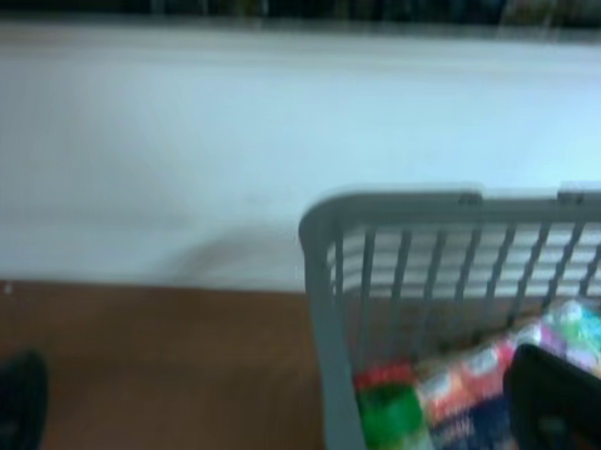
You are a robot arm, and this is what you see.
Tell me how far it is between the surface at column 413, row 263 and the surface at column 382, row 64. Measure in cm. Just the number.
24.3
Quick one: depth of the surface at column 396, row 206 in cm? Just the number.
41.2
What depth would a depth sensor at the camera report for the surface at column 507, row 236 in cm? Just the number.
43.8
